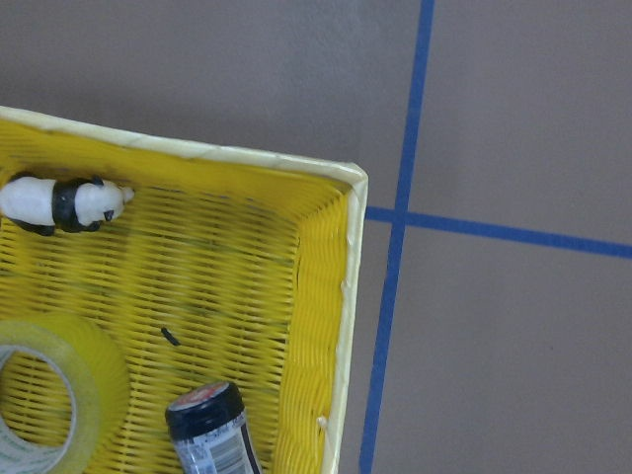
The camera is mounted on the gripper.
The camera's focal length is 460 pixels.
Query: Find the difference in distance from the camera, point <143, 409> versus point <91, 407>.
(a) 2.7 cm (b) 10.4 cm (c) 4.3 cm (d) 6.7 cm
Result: (c)
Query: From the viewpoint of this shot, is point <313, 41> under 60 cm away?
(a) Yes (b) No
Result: (a)
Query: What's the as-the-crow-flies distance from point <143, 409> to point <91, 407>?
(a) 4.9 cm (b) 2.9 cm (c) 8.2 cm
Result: (a)
